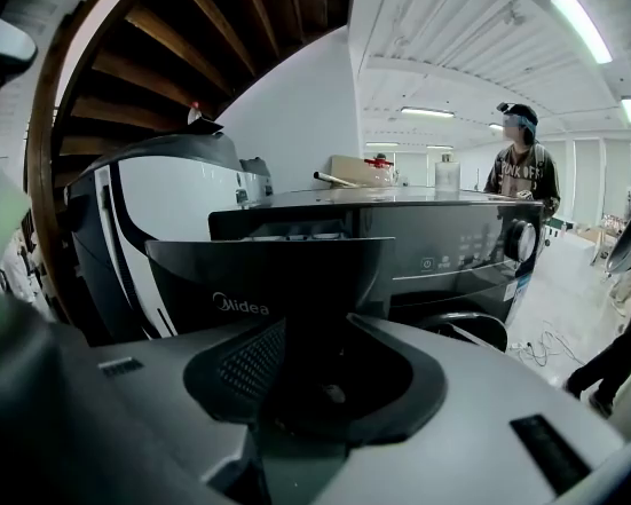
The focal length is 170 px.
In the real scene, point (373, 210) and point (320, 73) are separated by 179 centimetres, point to point.
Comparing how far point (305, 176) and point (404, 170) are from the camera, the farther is point (404, 170).
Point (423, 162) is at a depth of 552 centimetres.
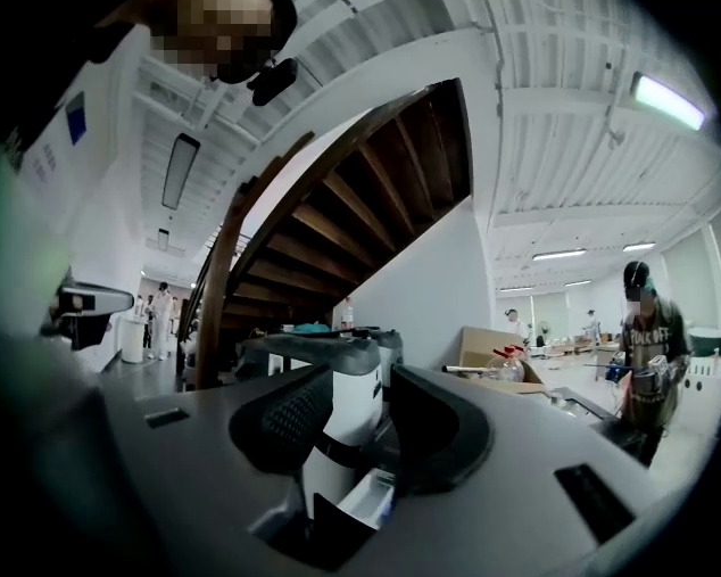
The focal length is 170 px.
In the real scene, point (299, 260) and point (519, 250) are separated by 408 centimetres, point to point.
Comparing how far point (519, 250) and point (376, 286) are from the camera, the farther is point (519, 250).
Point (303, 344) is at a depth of 65 centimetres.
